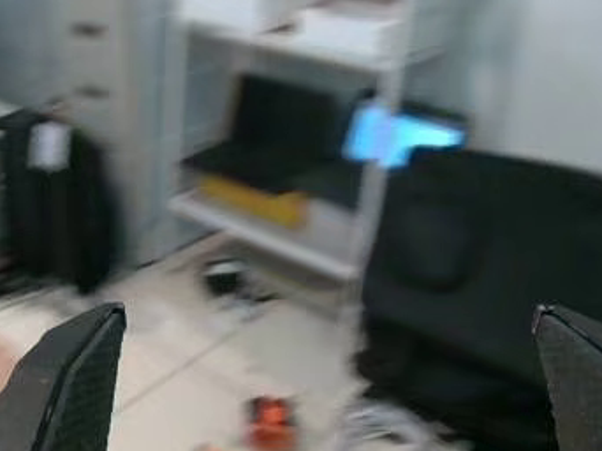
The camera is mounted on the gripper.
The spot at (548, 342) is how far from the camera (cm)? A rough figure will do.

roughly 11 cm

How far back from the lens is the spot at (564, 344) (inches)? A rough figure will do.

roughly 4 in

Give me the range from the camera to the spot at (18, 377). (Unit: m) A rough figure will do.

roughly 0.08 m

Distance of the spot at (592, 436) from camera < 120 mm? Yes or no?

yes

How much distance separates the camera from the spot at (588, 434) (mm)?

roughly 94 mm

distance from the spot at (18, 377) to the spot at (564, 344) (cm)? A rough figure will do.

roughly 7 cm

